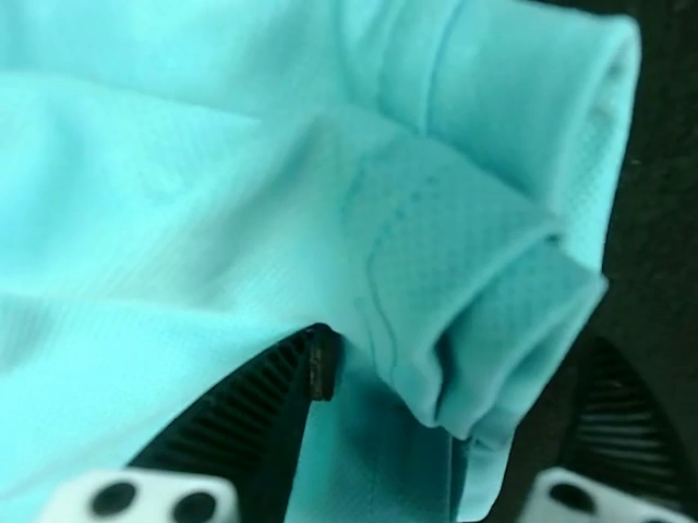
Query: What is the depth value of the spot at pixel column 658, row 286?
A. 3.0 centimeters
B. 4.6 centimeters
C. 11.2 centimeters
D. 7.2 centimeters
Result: C.
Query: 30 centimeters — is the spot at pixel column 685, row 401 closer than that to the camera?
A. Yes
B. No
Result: A.
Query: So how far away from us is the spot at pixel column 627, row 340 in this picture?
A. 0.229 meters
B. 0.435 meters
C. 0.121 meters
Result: C.
